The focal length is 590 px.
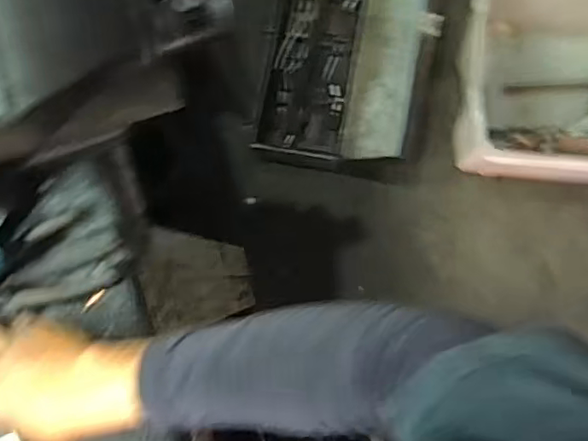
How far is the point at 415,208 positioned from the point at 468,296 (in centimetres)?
24.4

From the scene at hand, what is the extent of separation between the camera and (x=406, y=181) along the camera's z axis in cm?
137.5

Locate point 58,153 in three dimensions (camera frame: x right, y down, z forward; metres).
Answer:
(-0.211, -0.059, 0.526)

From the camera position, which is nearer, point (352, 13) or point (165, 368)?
point (165, 368)

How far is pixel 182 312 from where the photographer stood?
683 millimetres

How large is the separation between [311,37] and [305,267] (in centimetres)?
55.5

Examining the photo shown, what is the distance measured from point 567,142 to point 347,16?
56.4 centimetres

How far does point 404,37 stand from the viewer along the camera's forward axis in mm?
1194

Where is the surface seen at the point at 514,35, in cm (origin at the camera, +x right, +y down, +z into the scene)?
(51.1, -42.7, 141.7)

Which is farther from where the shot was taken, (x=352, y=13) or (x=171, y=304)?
(x=352, y=13)

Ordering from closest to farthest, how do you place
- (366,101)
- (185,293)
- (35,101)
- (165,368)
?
(35,101) < (165,368) < (185,293) < (366,101)

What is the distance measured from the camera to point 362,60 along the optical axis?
4.332ft

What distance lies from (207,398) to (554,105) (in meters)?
1.32

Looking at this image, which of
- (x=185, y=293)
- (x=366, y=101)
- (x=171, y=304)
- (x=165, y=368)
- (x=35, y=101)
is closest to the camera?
(x=35, y=101)

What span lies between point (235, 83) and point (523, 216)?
0.74 m

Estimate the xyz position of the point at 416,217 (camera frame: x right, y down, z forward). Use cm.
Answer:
(28.6, -0.5, 138.6)

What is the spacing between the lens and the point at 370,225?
4.652 ft

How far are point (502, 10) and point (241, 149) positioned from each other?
0.67 metres

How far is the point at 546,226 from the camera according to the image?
142.4 centimetres

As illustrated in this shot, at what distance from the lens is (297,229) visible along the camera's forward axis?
4.747 ft

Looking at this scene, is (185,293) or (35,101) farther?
(185,293)

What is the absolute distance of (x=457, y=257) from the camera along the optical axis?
1.40 m

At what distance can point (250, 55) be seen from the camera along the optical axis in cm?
133.1
